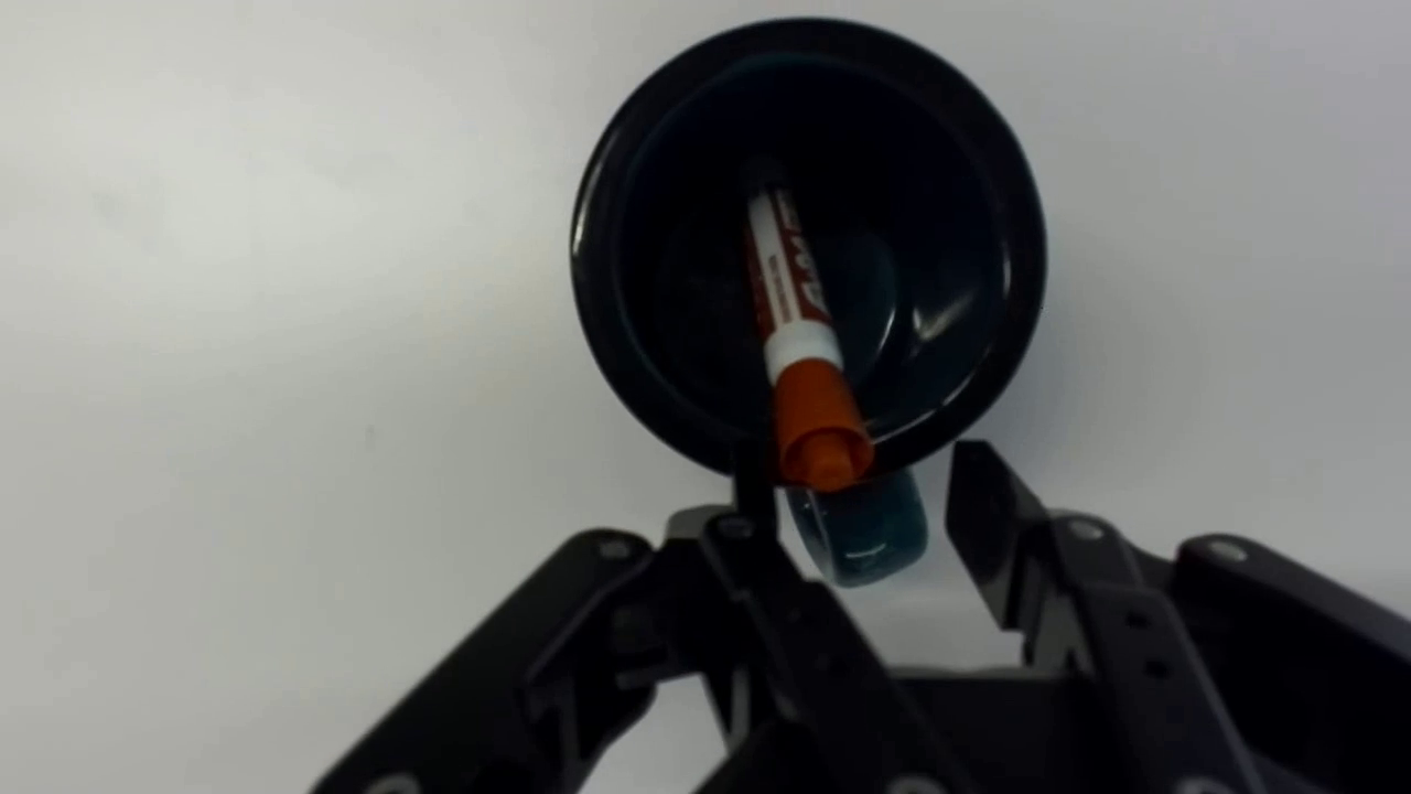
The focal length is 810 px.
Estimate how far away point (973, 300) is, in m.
0.190
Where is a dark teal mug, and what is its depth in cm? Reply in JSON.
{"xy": [816, 92], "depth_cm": 18.6}
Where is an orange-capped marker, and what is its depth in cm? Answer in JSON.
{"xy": [825, 444], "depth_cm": 15.1}
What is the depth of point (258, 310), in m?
0.258
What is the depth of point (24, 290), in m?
0.255
